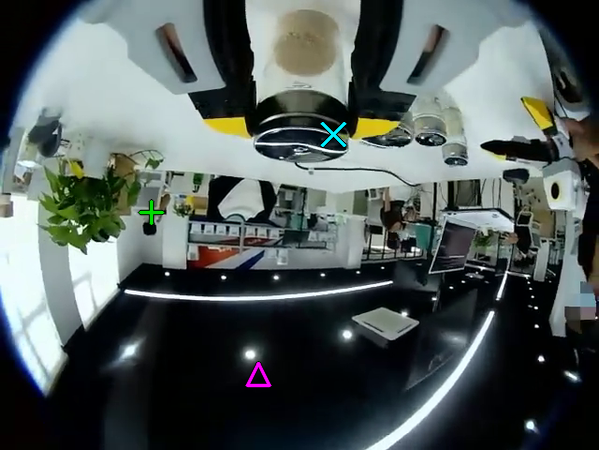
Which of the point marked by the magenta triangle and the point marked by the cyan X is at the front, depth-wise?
The point marked by the cyan X

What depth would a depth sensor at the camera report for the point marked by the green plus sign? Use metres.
1.935 meters

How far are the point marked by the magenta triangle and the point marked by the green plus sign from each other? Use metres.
2.460 meters

